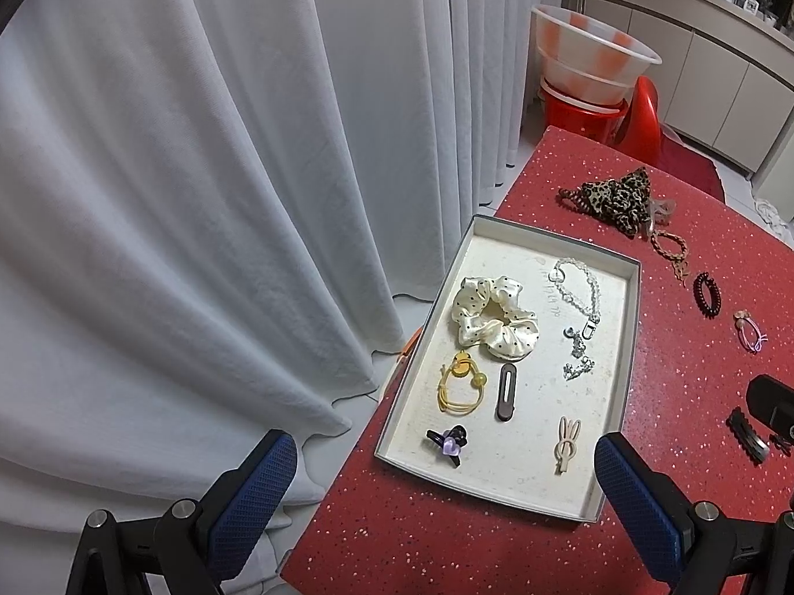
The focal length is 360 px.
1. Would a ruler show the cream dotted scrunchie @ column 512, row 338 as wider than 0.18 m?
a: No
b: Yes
a
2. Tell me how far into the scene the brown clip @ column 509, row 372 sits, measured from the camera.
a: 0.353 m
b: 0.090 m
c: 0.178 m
a
